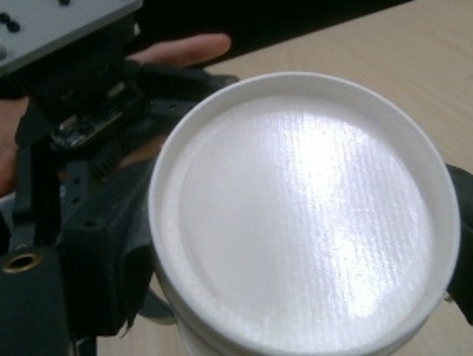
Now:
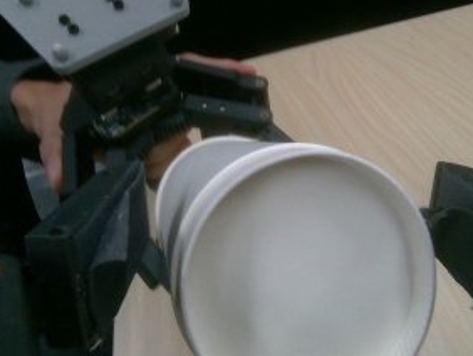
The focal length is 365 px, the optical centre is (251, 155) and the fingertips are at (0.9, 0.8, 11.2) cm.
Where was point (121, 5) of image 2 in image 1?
[67, 1]
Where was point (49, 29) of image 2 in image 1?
out of view
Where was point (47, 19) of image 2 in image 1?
out of view
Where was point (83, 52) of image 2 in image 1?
[23, 49]
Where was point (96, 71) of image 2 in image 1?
[42, 71]
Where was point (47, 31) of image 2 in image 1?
out of view
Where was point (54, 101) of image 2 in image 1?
[10, 116]
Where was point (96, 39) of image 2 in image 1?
[38, 35]
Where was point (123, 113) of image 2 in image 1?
[83, 121]
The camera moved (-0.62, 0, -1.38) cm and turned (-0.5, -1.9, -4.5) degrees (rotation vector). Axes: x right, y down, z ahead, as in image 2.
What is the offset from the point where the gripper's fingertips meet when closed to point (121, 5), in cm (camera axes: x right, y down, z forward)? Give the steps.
In image 1: (67, 1)
Lens distortion: small
Without the rotation = (67, 1) rotated by (0.5, 1.9, 4.5) degrees = (94, -14)
Disparity in x = 94 − 121 = -27 px
Pixels from centre = 94 − 251 = -157 px
Depth = (focal length × move right − pixels from centre × move ahead) / disparity = (365 × (-0.62) − (-157) × (-1.38)) / (-27) = (-226.3 − 216.66) / (-27) = -442.96 / (-27) = 16.4 cm
Right of the camera = (x − centre x) × depth / focal length = (121 − 251) × 16.4 / 365 = -5.8 cm
Down from the camera = (y − centre y) × depth / focal length = (5 − 155) × 16.4 / 365 = -6.7 cm
Offset = (right, down, depth) − fingertips = (-5.8, -6.7, 16.4) − (0.9, 0.8, 11.2) = (-6.7, -7.5, 5.2) cm
If I closed now, would that point be between the fingertips? no
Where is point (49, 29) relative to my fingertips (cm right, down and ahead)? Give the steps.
In image 1: out of view, so can't triangulate
Depth by eye ≈ 15.0 cm
Right of the camera = (x − centre x) × depth / focal length = (49 − 251) × 15.0 / 365 = -8.3 cm
Down from the camera = (y − centre y) × depth / focal length = (29 − 155) × 15.0 / 365 = -5.2 cm
Offset = (right, down, depth) − fingertips = (-8.3, -5.2, 15.0) − (0.9, 0.8, 11.2) = (-9.2, -6.0, 3.8) cm
If I closed now, would that point be between the fingertips? no
